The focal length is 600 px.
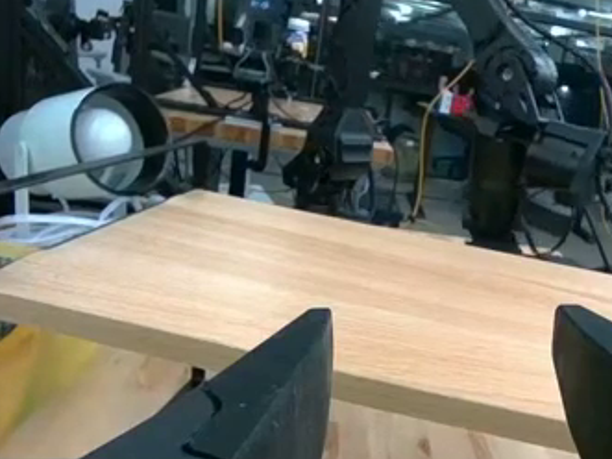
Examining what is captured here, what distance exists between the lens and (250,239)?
34.8cm

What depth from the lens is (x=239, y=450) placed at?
2.43 inches

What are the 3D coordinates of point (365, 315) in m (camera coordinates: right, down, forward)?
(0.027, 0.038, 0.266)

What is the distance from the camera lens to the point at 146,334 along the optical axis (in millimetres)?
237

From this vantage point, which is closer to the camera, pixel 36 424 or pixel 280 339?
pixel 280 339

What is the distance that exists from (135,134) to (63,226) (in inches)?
4.56

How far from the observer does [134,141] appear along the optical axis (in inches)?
25.27

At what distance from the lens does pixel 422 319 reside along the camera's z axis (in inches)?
10.54

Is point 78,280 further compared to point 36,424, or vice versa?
point 36,424

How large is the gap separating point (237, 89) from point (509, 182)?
183.4cm

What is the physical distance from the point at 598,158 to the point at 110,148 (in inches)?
18.14

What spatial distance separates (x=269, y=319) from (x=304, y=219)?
0.16 meters

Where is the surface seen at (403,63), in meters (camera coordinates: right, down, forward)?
(0.689, -1.145, 4.150)

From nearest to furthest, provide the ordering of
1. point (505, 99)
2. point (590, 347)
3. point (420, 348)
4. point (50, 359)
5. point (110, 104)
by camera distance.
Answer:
point (590, 347)
point (420, 348)
point (50, 359)
point (505, 99)
point (110, 104)

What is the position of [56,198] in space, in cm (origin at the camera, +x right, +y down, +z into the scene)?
(-25.9, -3.2, 68.5)

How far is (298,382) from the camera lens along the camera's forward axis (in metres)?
0.08

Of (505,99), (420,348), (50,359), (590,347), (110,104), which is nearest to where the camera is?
(590,347)

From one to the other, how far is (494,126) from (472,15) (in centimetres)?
11.0

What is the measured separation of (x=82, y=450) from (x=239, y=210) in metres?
0.17

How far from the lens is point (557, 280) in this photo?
0.34 meters

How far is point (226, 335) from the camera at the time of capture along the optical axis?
235mm

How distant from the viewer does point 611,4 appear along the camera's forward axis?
13.206ft
